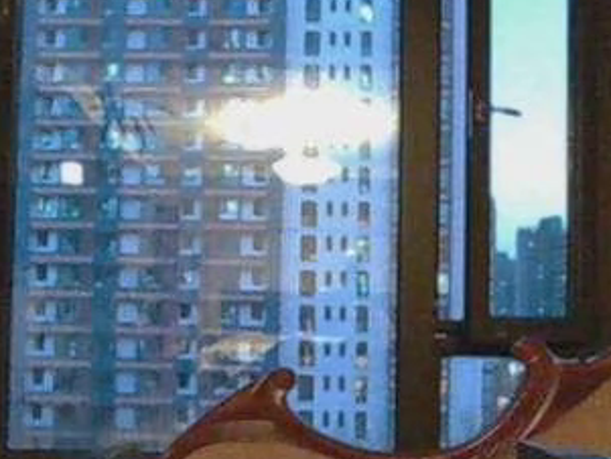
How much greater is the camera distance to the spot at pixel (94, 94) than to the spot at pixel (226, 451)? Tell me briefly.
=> 0.86 metres farther.
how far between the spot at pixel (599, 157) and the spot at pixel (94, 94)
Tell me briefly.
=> 1.59 metres
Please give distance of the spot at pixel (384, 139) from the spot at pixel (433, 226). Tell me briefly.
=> Roughly 0.31 metres in a straight line.
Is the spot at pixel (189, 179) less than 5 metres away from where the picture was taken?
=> Yes
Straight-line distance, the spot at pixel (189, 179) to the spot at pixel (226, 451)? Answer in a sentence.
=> It's about 1.07 metres.
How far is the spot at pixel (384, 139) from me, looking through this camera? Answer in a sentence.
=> The depth is 2.54 metres.
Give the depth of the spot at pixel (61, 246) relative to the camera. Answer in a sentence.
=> Its depth is about 2.47 metres.
